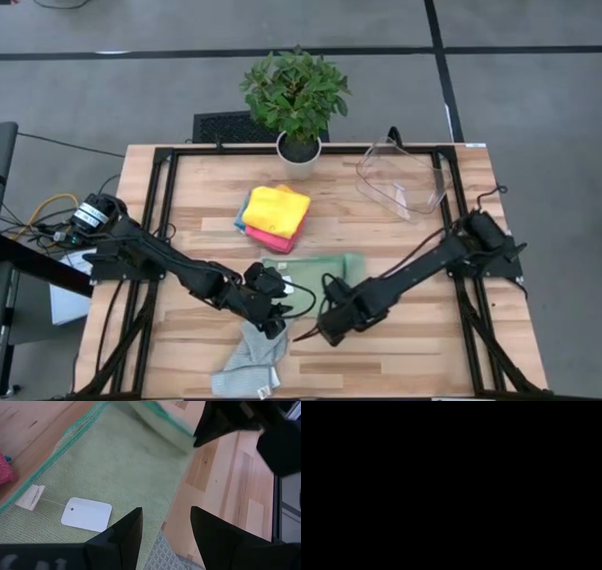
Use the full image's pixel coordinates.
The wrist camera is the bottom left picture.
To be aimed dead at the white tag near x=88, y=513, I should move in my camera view down.
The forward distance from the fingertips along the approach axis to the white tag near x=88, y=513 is 2.6 inches.
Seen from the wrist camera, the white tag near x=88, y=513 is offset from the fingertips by 3.5 inches left.
